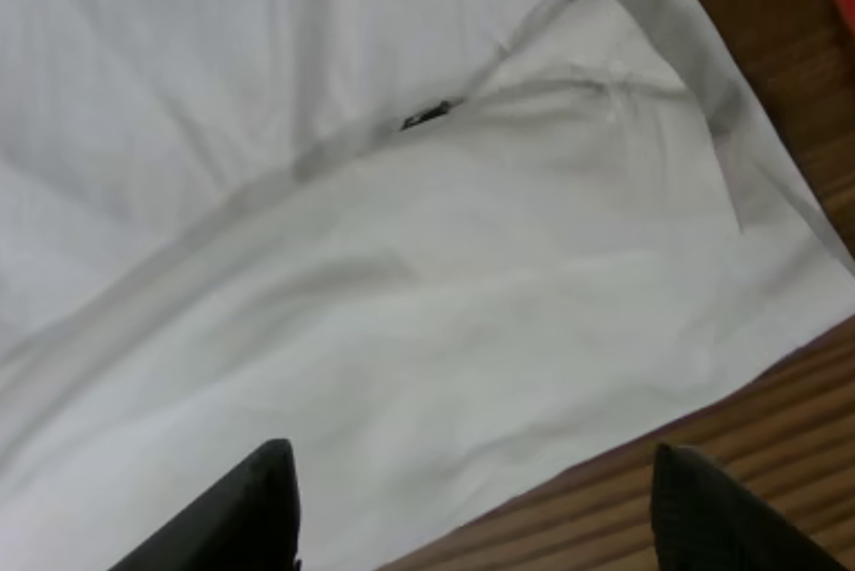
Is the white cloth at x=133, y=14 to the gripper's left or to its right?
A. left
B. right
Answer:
A
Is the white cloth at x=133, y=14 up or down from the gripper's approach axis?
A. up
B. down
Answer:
A
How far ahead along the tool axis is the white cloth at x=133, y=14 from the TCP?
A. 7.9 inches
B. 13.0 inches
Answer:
A
